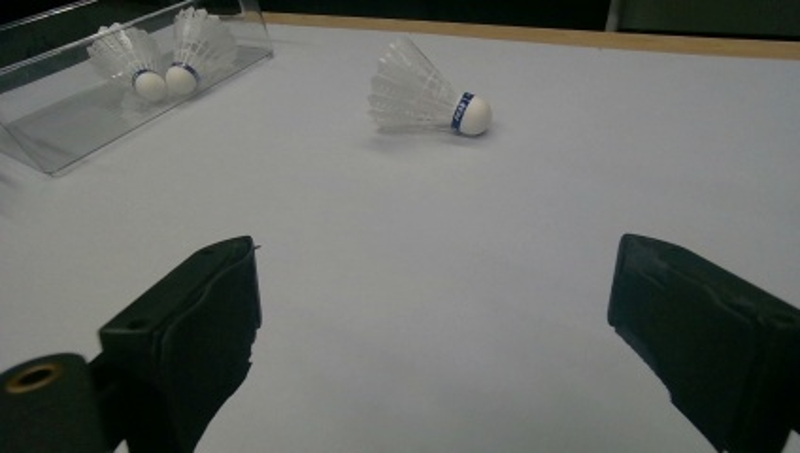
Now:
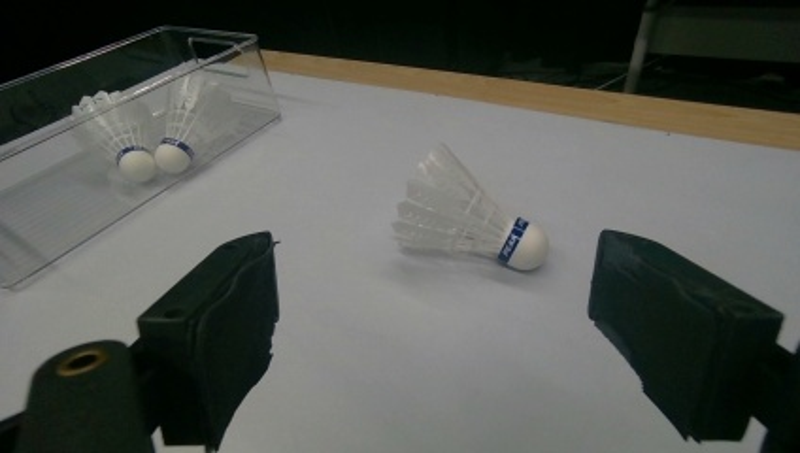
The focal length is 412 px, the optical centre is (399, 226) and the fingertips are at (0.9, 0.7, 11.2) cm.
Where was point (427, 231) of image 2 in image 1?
[395, 102]
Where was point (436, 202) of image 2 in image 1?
[401, 77]
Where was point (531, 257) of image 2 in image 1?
[476, 119]
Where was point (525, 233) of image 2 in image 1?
[471, 102]
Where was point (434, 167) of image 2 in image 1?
[398, 50]
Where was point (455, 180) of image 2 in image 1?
[416, 60]
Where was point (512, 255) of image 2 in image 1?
[462, 119]
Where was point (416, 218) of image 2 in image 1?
[386, 90]
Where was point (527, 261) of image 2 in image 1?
[474, 122]
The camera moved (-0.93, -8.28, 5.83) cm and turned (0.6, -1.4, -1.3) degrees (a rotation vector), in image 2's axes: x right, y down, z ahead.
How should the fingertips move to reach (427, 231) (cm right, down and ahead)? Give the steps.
Match in image 1: (395, 102)
Lens distortion: small
Corrected for the turn = (395, 102) rotated by (-0.6, 1.4, 1.3) degrees = (408, 107)
Shift in y = 107 - 231 = -124 px
Pixels from centre = 107 - 226 = -119 px
Depth = (focal length * move down - pixels from centre * move ahead) / shift = (412 * (-8.28) - (-119) * 5.83) / (-124) = (-3411.36 - (-693.77)) / (-124) = -2717.59 / (-124) = 21.9 cm
Right of the camera = (x - centre x) * depth / focal length = (427 - 399) * 21.9 / 412 = 1.5 cm
Down from the camera = (y - centre y) * depth / focal length = (231 - 226) * 21.9 / 412 = 0.3 cm
From the fingertips = (right, down, depth) - fingertips = (1.5, 0.3, 21.9) - (0.9, 0.7, 11.2) = (0.6, -0.4, 10.7) cm
Would the fingertips close on that exact spot? no
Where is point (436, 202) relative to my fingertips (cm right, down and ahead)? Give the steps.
Match in image 1: (401, 77)
Lens distortion: small
Corrected for the turn = (401, 77) rotated by (-0.6, 1.4, 1.3) degrees = (414, 82)
Shift in y = 82 - 202 = -120 px
Pixels from centre = 82 - 226 = -144 px
Depth = (focal length * move down - pixels from centre * move ahead) / shift = (412 * (-8.28) - (-144) * 5.83) / (-120) = (-3411.36 - (-839.52)) / (-120) = -2571.84 / (-120) = 21.4 cm
Right of the camera = (x - centre x) * depth / focal length = (436 - 399) * 21.4 / 412 = 1.9 cm
Down from the camera = (y - centre y) * depth / focal length = (202 - 226) * 21.4 / 412 = -1.2 cm
From the fingertips = (right, down, depth) - fingertips = (1.9, -1.2, 21.4) - (0.9, 0.7, 11.2) = (1.0, -1.9, 10.2) cm
Would the fingertips close on that exact spot? no
